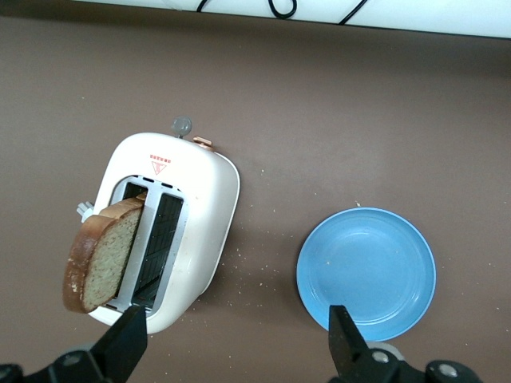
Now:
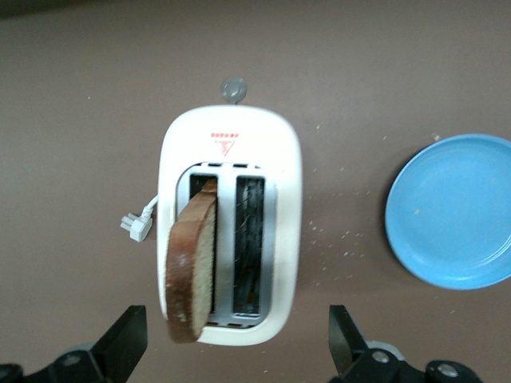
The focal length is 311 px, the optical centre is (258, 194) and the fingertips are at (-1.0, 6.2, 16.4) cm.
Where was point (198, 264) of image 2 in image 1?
[103, 251]
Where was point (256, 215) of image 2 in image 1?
[172, 227]
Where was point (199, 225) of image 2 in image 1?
[111, 221]
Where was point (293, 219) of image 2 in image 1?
[197, 237]
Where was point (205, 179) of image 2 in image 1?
[143, 189]
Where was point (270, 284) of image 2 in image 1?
[166, 285]
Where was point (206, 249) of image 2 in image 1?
[118, 242]
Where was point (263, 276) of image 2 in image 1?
[163, 277]
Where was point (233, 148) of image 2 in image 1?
[164, 170]
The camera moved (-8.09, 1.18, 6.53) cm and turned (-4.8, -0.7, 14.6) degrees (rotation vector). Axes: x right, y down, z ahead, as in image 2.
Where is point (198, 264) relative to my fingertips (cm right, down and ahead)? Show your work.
In image 1: (103, 251)
Lens distortion: small
Without the rotation = (103, 251) rotated by (4.8, 0.7, -14.6) degrees = (126, 260)
Parallax in x = 126 - 198 = -72 px
Pixels from centre = 126 - 258 = -132 px
Depth = (focal length · move right - pixels from centre · move ahead) / parallax = (311 · (-8.09) - (-132) · 6.53) / (-72) = (-2515.99 - (-861.96)) / (-72) = -1654.03 / (-72) = 23.0 cm
Right of the camera = (x - centre x) · depth / focal length = (198 - 258) · 23.0 / 311 = -4.4 cm
Down from the camera = (y - centre y) · depth / focal length = (264 - 194) · 23.0 / 311 = 5.2 cm
From the fingertips = (right, down, depth) - fingertips = (-4.4, 5.2, 23.0) - (-1.0, 6.2, 16.4) = (-3.4, -1.0, 6.6) cm
If I closed now, would that point be between the fingertips? no
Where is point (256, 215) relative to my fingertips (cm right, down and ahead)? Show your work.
In image 1: (172, 227)
Lens distortion: small
Without the rotation = (172, 227) rotated by (4.8, 0.7, -14.6) degrees = (184, 221)
Parallax in x = 184 - 256 = -72 px
Pixels from centre = 184 - 258 = -74 px
Depth = (focal length · move right - pixels from centre · move ahead) / parallax = (311 · (-8.09) - (-74) · 6.53) / (-72) = (-2515.99 - (-483.22)) / (-72) = -2032.77 / (-72) = 28.2 cm
Right of the camera = (x - centre x) · depth / focal length = (256 - 258) · 28.2 / 311 = -0.2 cm
Down from the camera = (y - centre y) · depth / focal length = (215 - 194) · 28.2 / 311 = 1.9 cm
From the fingertips = (right, down, depth) - fingertips = (-0.2, 1.9, 28.2) - (-1.0, 6.2, 16.4) = (0.8, -4.3, 11.8) cm
If I closed now, would that point be between the fingertips? no
